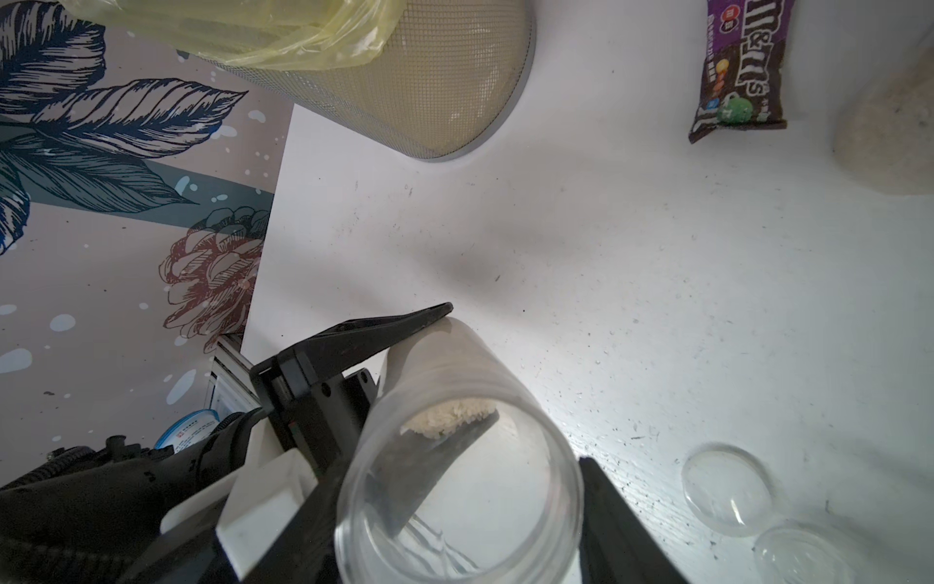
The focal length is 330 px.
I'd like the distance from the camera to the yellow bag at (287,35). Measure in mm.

177

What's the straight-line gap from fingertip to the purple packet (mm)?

347

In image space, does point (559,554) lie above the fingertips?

no

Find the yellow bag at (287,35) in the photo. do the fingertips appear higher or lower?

lower

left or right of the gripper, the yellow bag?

left

